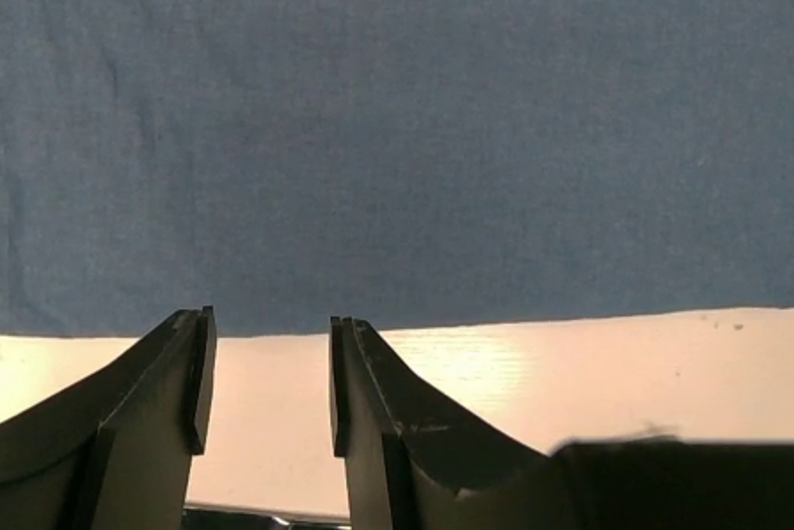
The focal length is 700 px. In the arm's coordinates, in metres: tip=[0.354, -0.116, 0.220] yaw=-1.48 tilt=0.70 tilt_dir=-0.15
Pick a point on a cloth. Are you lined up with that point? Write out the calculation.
Cloth: at (407, 72)
Where the gripper would land if it went straight down: (204, 200)
Error right in the picture ≈ 0.100 m
Error up in the picture ≈ 0.063 m
Picture right, in the arm's axes = (cos(yaw), sin(yaw)) = (cos(-1.48), sin(-1.48)) = (0.091, -0.996)
Picture up, in the arm's axes = (-sin(yaw), cos(yaw)) = (0.996, 0.091)
Move = error right × picture right + error up × picture up = 0.100 × (0.091, -0.996) + 0.063 × (0.996, 0.091) = (0.072, -0.094) m
New position = tip + move = (0.354, -0.116) + (0.072, -0.094) = (0.426, -0.210) m
Distance to move = √(0.072² + (-0.094)²) = 0.118 m
Lined up (within 0.02 m)? 0.118 ≥ 0.02, so no
